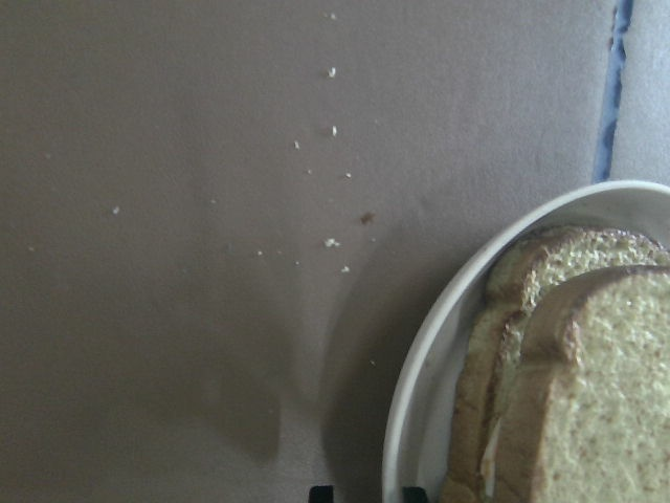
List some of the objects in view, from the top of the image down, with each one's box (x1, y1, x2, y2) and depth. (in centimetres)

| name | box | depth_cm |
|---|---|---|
| white bowl | [382, 181, 670, 503] | 17.8 |
| bread slice | [441, 226, 670, 503] | 17.0 |
| bread slice | [494, 266, 670, 503] | 14.5 |

